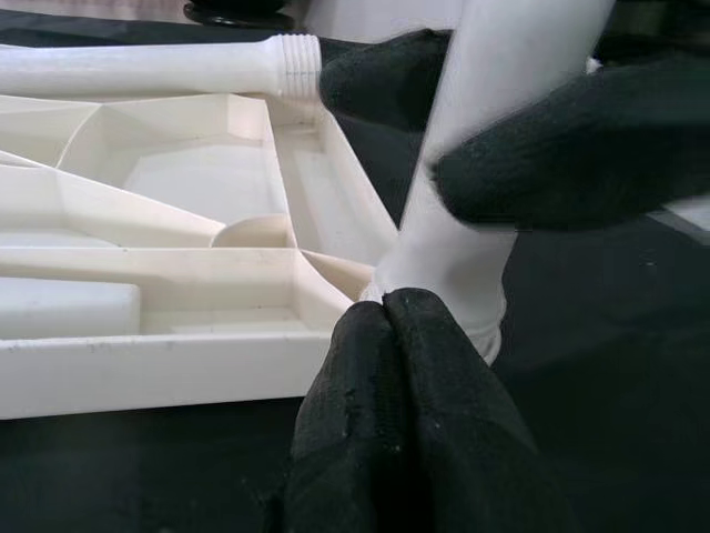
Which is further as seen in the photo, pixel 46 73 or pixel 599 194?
pixel 46 73

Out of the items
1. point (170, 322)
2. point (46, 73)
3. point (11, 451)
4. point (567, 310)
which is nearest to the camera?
point (11, 451)

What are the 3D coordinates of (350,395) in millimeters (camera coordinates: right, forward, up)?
(-1, 62, -18)

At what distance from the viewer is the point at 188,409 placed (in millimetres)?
155

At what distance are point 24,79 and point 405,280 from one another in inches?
12.42

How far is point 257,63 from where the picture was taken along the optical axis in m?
0.340

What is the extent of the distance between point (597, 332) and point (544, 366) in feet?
0.153

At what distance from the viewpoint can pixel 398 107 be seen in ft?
0.415

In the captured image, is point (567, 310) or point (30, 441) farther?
point (567, 310)

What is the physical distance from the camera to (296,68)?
1.131 feet

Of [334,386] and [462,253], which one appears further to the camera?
[462,253]

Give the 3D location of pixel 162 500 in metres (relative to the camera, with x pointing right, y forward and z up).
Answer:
(-0.055, 0.126, -0.067)

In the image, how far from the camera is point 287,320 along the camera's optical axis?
0.184m

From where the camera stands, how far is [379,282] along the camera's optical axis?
15.7 centimetres

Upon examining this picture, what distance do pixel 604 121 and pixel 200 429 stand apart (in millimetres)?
145

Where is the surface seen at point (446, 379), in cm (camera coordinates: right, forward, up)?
(1.3, 6.3, -1.6)

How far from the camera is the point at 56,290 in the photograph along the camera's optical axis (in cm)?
15.3

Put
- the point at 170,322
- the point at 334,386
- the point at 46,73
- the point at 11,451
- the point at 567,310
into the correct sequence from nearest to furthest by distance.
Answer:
1. the point at 334,386
2. the point at 11,451
3. the point at 170,322
4. the point at 567,310
5. the point at 46,73

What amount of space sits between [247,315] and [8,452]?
85mm

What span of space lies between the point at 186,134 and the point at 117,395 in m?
0.236

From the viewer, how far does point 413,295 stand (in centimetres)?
8.9

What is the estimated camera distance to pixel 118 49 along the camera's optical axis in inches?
12.63

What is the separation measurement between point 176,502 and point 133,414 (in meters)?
0.037
